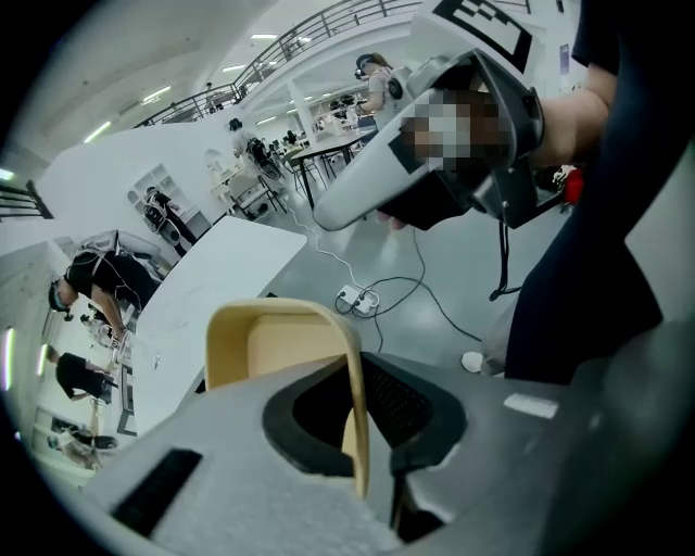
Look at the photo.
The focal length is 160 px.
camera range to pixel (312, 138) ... 400.1 centimetres
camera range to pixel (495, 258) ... 106.2 centimetres
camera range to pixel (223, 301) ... 31.5 centimetres
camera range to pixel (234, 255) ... 42.4 centimetres
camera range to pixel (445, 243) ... 128.0 centimetres
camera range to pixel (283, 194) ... 301.6 centimetres
